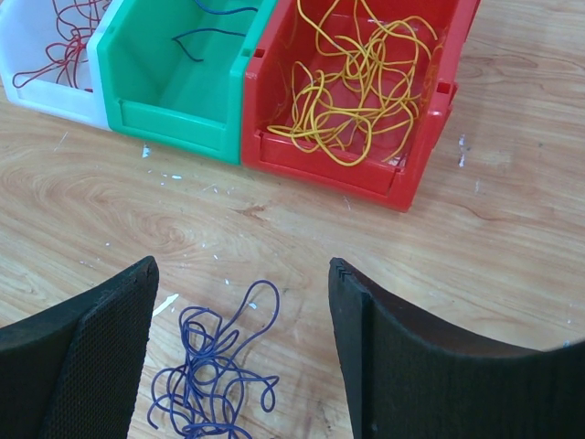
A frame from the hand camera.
Query: Could you check if point (457, 281) is closer to the camera than 10 centimeters? (yes/no)
Result: No.
Query: distance from camera to point (551, 95)?
Result: ~29.7 centimeters.
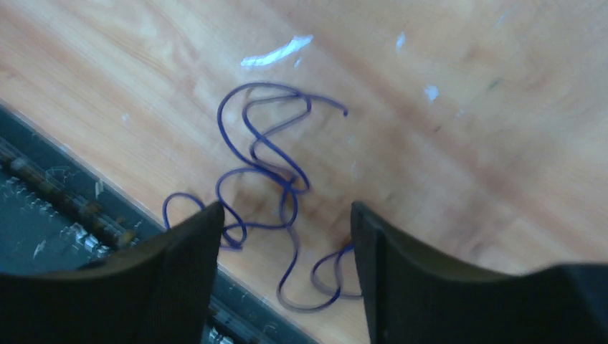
Query: Could you check if point (15, 57) is closer to the camera than 30 centimeters? (yes/no)
Result: Yes.
Query: distance from camera to point (449, 155)?
Result: ~14.1 centimeters.
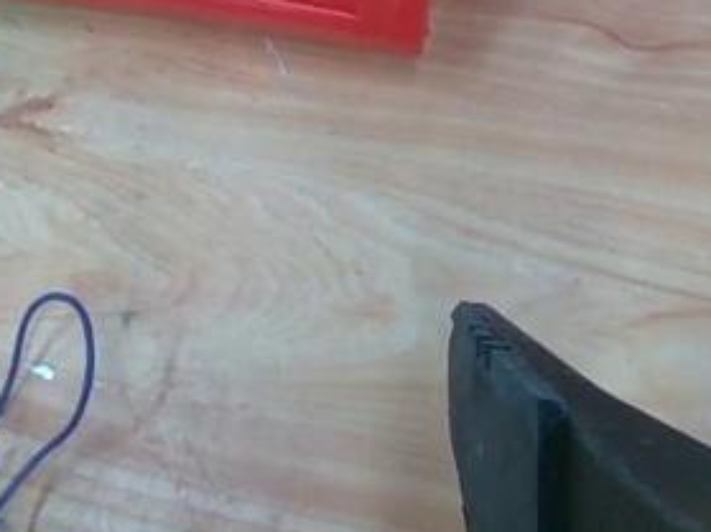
Query: Could you check if point (54, 311) is closer to the camera than 20 centimeters? (yes/no)
Result: No.
Query: distance from camera to point (383, 291)?
Result: ~26.7 centimeters.
